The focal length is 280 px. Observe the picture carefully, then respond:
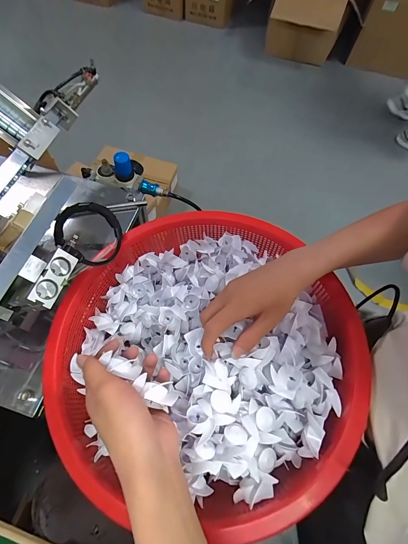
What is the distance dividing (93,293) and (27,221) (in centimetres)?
19.5

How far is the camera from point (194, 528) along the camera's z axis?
21.8 cm

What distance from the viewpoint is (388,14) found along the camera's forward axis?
5.034 feet

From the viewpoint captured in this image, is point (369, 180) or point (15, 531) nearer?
point (15, 531)

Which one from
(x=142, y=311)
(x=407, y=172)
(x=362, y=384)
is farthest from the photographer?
(x=407, y=172)

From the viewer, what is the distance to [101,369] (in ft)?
0.887

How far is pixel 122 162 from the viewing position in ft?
1.735

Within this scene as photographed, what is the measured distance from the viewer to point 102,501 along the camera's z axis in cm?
29.9

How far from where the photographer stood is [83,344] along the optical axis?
0.414 metres

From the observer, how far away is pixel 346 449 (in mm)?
313

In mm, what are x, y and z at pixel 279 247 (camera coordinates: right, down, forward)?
(117, -38, 453)

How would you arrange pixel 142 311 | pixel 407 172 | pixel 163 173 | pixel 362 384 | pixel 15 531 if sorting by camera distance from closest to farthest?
pixel 15 531 → pixel 362 384 → pixel 142 311 → pixel 163 173 → pixel 407 172

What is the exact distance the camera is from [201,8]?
5.596 feet

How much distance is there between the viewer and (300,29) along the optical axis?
1536 millimetres

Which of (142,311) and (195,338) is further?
(142,311)

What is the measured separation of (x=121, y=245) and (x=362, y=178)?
1551mm

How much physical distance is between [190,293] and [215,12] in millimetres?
2068

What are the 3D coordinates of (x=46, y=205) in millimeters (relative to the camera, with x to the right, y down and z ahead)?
(-165, -69, 287)

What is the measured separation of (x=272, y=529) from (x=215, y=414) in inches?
4.33

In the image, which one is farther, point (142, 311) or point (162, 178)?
point (162, 178)

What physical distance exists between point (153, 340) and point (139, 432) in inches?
8.48

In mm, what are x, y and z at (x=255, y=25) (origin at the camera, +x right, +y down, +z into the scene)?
(340, -1644, 1867)

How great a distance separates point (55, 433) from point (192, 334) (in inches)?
7.62
